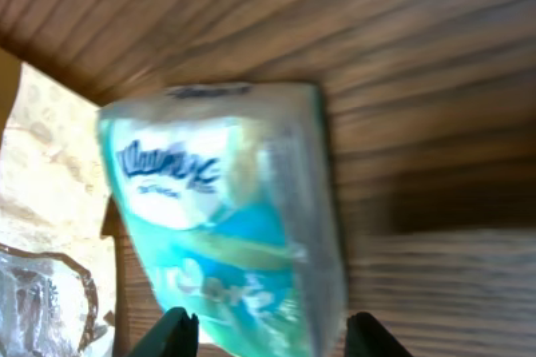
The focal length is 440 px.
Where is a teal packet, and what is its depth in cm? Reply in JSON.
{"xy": [214, 155], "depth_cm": 8.8}
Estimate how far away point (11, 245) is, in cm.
16.3
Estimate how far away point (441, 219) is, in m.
0.10
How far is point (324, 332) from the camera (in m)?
0.11
